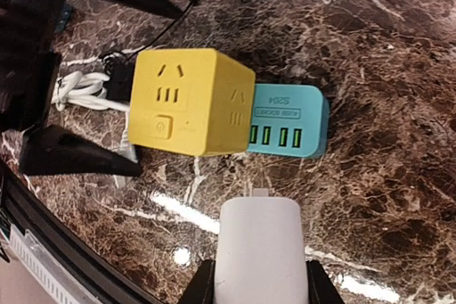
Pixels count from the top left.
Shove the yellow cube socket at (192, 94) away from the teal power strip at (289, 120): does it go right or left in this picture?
left
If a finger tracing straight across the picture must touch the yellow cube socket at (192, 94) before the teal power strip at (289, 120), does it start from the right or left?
left
